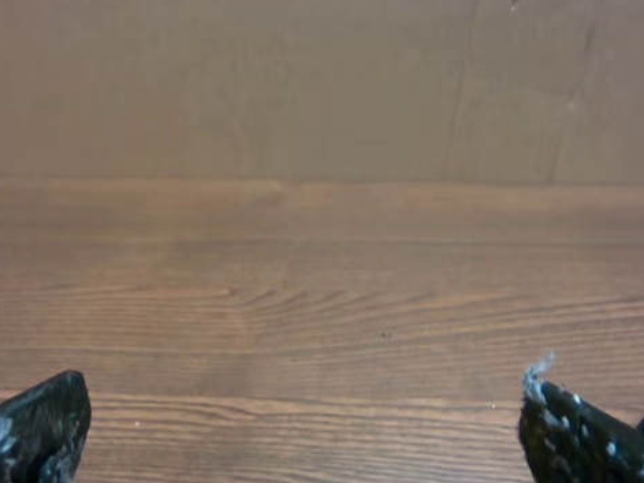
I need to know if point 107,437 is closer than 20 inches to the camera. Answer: Yes
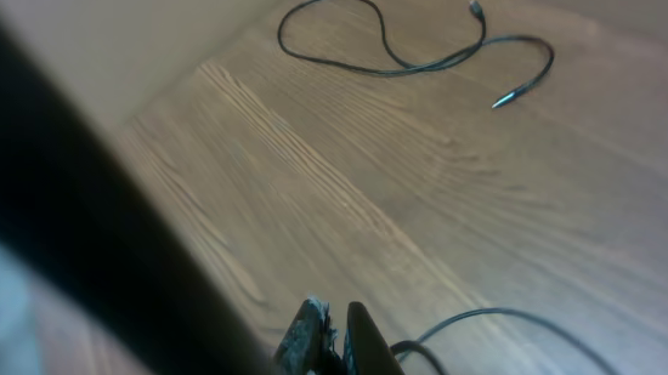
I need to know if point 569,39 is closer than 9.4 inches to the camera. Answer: No
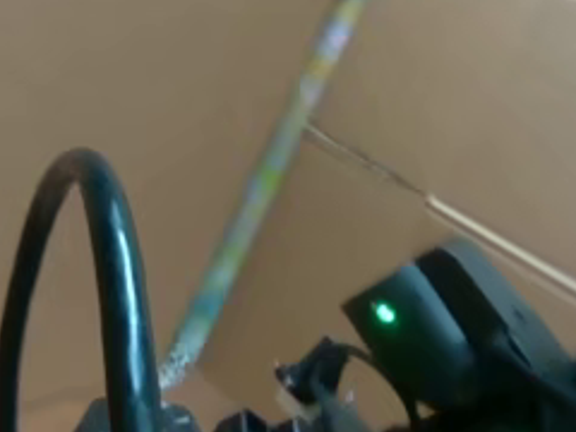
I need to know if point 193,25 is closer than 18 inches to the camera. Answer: No
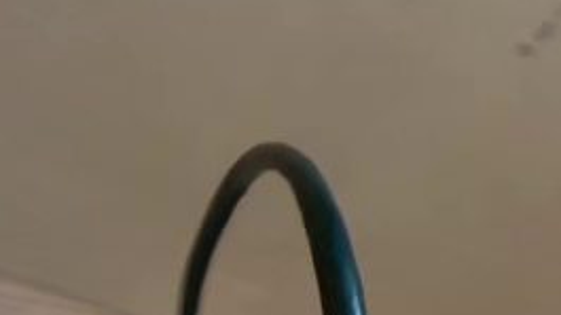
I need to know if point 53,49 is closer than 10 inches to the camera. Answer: No
